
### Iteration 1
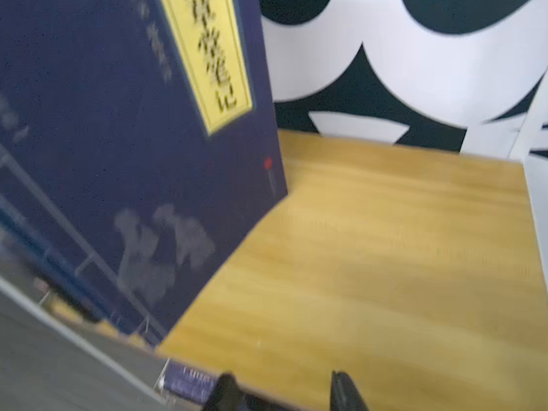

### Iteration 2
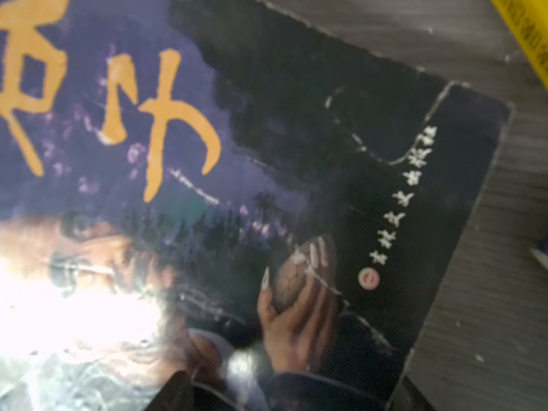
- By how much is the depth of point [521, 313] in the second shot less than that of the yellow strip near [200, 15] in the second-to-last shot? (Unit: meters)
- 0.057 m
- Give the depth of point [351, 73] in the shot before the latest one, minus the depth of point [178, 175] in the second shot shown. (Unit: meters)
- 0.259 m
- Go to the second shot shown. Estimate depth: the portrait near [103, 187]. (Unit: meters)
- 0.088 m
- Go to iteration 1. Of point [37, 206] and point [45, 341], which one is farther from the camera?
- point [45, 341]
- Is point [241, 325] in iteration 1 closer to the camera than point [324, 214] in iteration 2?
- no
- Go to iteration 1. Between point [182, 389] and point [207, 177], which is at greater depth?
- point [182, 389]
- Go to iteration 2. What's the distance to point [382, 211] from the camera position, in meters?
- 0.084 m
